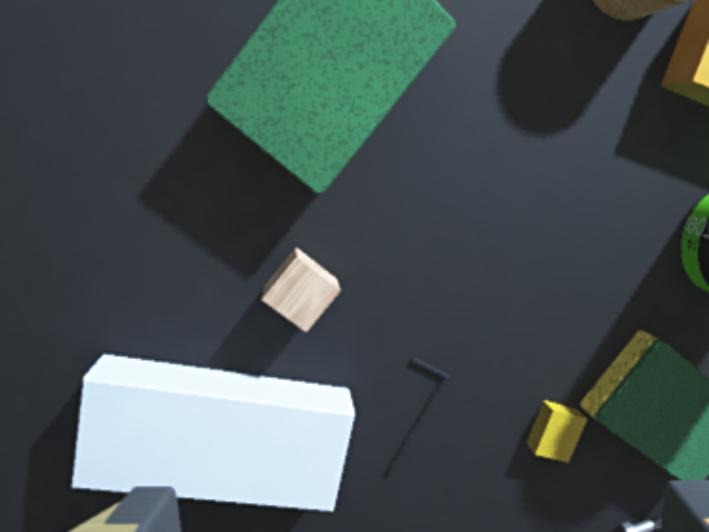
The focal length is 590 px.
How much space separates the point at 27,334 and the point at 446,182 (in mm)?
256

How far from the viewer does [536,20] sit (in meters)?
0.345

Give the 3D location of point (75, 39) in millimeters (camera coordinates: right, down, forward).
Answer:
(-141, -114, 324)

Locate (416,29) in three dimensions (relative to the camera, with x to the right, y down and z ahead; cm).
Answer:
(3.2, -11.7, 30.4)

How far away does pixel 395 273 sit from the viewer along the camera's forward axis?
36.5 cm

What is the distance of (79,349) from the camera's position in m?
0.354

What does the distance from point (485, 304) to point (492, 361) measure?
0.040 meters

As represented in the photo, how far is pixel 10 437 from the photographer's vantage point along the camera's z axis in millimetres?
360

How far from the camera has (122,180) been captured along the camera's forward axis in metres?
0.339

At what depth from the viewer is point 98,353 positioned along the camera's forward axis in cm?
35.6

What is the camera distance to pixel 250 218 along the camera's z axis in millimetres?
350

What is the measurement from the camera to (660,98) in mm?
362

